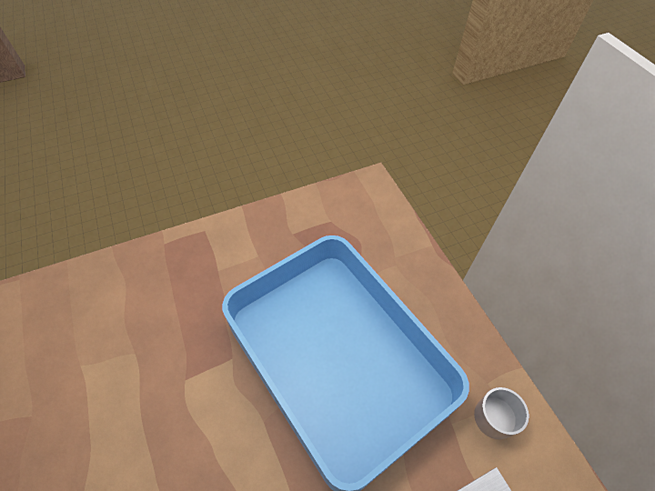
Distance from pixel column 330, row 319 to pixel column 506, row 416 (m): 0.20 metres
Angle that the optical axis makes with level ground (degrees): 56 degrees
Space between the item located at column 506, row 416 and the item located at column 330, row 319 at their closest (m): 0.02 metres
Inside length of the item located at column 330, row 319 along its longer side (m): 0.22 metres
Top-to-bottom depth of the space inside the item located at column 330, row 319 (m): 0.04 metres
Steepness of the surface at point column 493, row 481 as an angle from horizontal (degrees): 0 degrees
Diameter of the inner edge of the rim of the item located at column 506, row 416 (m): 0.04 metres
